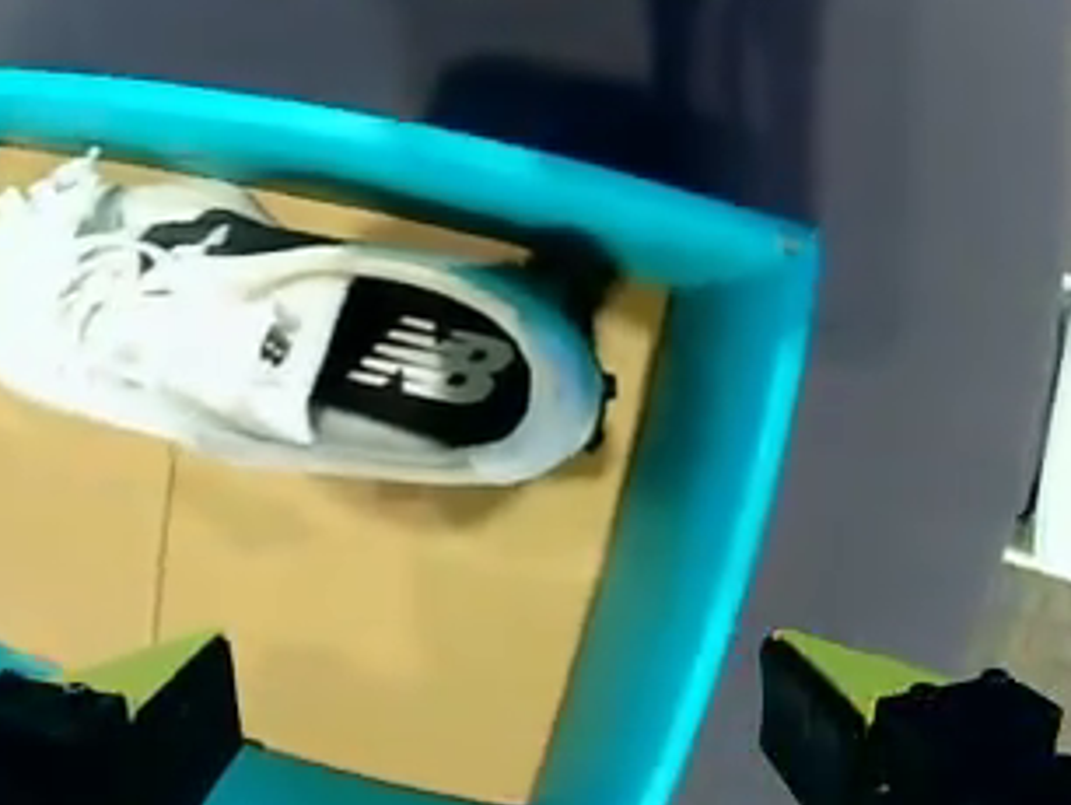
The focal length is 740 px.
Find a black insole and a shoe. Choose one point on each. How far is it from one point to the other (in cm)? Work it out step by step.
Black insole: pixel (421, 365), depth ≈ 28.5 cm
Shoe: pixel (148, 309), depth ≈ 22.8 cm
Offset across the image ≈ 8.9 cm
Depth offset = 28.5 − 22.8 = 5.7 cm
Total distance = √(offset across the image² + depth offset²) = √(8.9² + 5.7²) = 10.6 cm
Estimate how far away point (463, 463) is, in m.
0.23
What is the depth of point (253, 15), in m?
0.32
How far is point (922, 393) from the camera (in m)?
0.34
